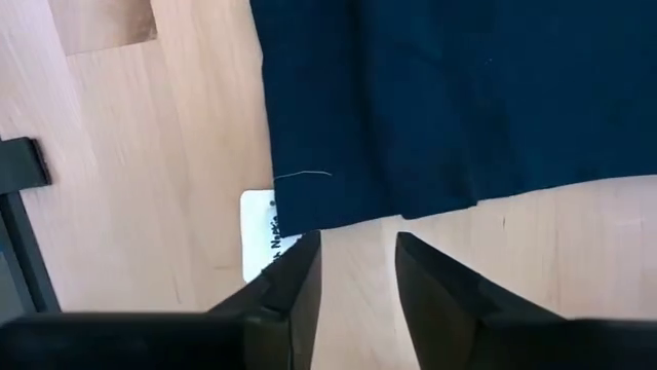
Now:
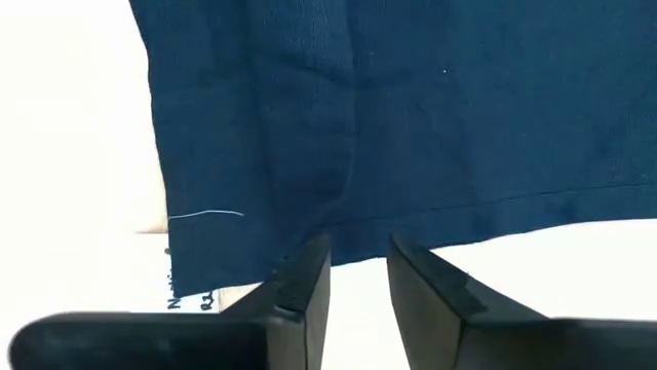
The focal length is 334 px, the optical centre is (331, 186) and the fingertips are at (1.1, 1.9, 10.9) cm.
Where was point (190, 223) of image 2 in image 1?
[289, 181]
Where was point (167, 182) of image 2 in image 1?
[273, 146]
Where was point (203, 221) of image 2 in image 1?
[300, 180]
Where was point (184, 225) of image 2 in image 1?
[285, 183]
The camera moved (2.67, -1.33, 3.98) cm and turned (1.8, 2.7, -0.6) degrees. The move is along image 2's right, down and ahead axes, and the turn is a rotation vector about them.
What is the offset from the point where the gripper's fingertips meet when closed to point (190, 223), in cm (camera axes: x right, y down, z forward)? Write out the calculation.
In image 1: (289, 181)
Lens distortion: small
With the camera's turn undone = (289, 181) rotated by (-1.8, -2.7, 0.6) degrees = (273, 191)
Parallax in x = 273 - 190 = 83 px
Pixels from centre = 273 - 331 = -58 px
Depth = (focal length * move right - pixels from centre * move ahead) / parallax = (334 * 2.67 - (-58) * 3.98) / 83 = (891.78 - (-230.84)) / 83 = 1122.62 / 83 = 13.5 cm
Right of the camera = (x - centre x) * depth / focal length = (190 - 331) * 13.5 / 334 = -5.7 cm
Down from the camera = (y - centre y) * depth / focal length = (223 - 186) * 13.5 / 334 = 1.5 cm
From the fingertips = (right, down, depth) - fingertips = (-5.7, 1.5, 13.5) - (1.1, 1.9, 10.9) = (-6.8, -0.4, 2.6) cm
Between the fingers? no
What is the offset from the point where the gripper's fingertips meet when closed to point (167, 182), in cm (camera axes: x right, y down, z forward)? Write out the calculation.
In image 1: (273, 146)
Lens distortion: small
With the camera's turn undone = (273, 146) rotated by (-1.8, -2.7, 0.6) degrees = (257, 156)
Parallax in x = 257 - 167 = 90 px
Pixels from centre = 257 - 331 = -74 px
Depth = (focal length * move right - pixels from centre * move ahead) / parallax = (334 * 2.67 - (-74) * 3.98) / 90 = (891.78 - (-294.52)) / 90 = 1186.3 / 90 = 13.2 cm
Right of the camera = (x - centre x) * depth / focal length = (167 - 331) * 13.2 / 334 = -6.5 cm
Down from the camera = (y - centre y) * depth / focal length = (182 - 186) * 13.2 / 334 = -0.2 cm
From the fingertips = (right, down, depth) - fingertips = (-6.5, -0.2, 13.2) - (1.1, 1.9, 10.9) = (-7.6, -2.1, 2.3) cm
Between the fingers? no
